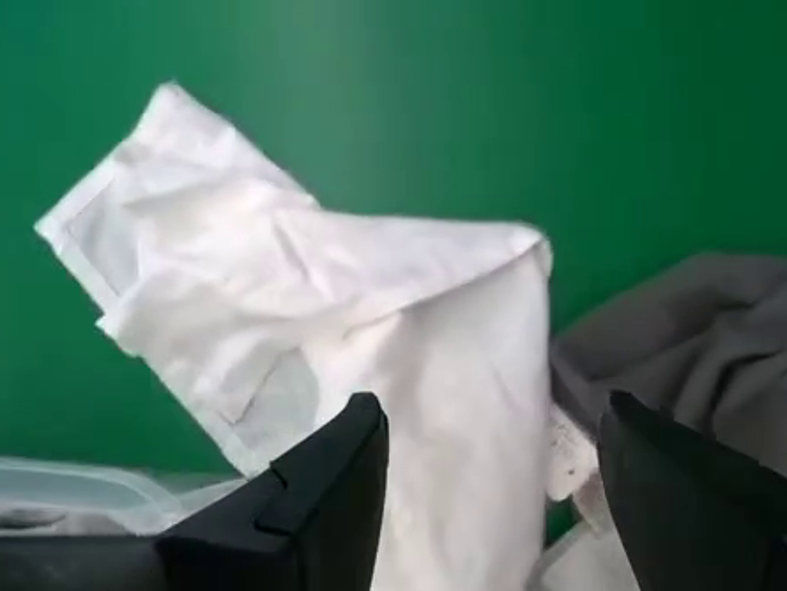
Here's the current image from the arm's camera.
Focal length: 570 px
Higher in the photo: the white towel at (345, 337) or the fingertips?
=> The white towel at (345, 337) is higher in the photo.
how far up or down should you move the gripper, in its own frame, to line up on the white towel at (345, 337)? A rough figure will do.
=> Move 6 cm down.
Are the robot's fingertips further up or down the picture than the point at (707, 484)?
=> In the picture, the robot's fingertips appear further up.
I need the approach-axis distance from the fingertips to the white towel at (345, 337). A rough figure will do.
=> Estimated 19 cm.
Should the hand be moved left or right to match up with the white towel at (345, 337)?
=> Going by the photo, left.
